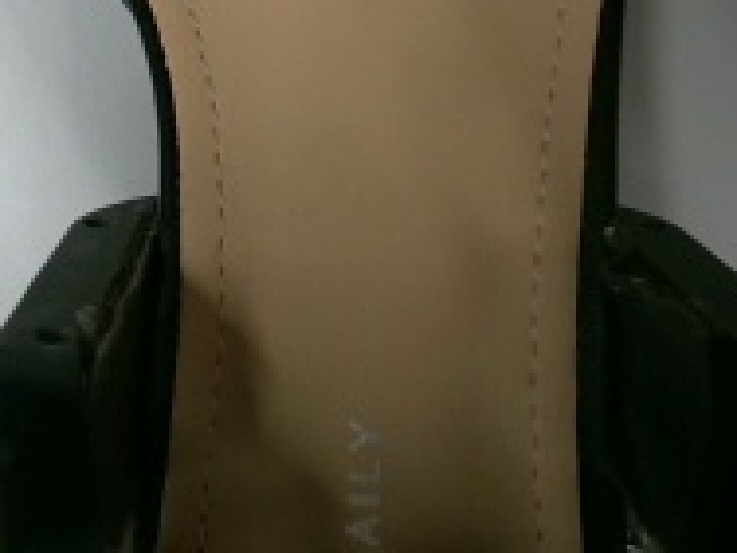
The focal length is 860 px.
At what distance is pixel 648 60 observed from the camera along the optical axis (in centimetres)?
12.0

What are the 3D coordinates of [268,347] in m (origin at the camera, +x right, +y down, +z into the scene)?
(-0.010, 0.007, 0.081)

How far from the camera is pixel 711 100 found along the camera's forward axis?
12.2cm

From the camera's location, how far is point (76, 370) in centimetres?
6.7

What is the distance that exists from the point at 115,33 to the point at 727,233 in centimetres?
9.1

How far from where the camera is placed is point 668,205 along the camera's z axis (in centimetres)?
12.5

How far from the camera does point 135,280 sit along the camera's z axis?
0.263 feet

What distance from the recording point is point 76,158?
4.67 inches

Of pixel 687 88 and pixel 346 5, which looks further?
pixel 687 88

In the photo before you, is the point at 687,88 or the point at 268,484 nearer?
the point at 268,484

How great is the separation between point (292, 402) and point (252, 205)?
0.02 meters

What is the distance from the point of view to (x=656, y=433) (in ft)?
0.27

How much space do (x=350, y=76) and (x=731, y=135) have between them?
6.8 cm

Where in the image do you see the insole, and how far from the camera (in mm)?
[382, 131], 81 mm

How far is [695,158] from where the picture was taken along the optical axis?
0.407 ft

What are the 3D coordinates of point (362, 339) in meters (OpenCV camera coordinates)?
(-0.001, 0.006, 0.082)

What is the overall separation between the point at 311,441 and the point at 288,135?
2.9cm
